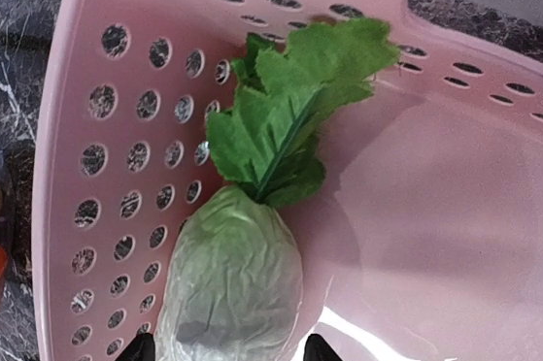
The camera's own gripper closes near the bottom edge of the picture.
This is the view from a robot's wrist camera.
The lateral shift required before the jaws line up with the white leafy toy radish at <235, 288> is 2 millimeters right.
The white leafy toy radish at <235, 288> lies at roughly 91 millimeters from the camera.
